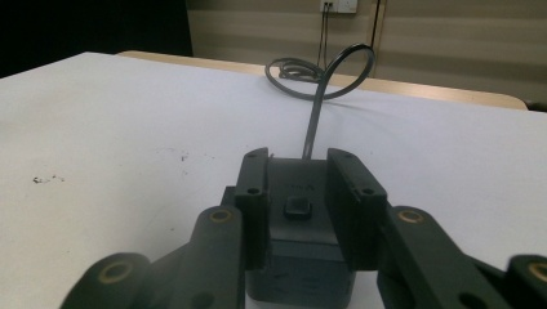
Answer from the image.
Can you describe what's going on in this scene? A dark robot gripper is positioned around a black box-like object on a white tabletop. A dark cord runs away from the object and curls up near the far edge of the table. Behind it is a beige wall, with a dark area at the upper left.
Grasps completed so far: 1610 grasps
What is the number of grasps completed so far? 1610 grasps
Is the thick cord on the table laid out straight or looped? It is looped into coils toward the far side of the table.
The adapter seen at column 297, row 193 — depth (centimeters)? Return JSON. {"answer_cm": 13.0}
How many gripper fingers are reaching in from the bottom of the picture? There are two gripper fingers.
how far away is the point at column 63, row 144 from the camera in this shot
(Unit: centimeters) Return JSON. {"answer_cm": 29.7}
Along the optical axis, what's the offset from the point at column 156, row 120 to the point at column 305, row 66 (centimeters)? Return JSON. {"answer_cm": 12.5}
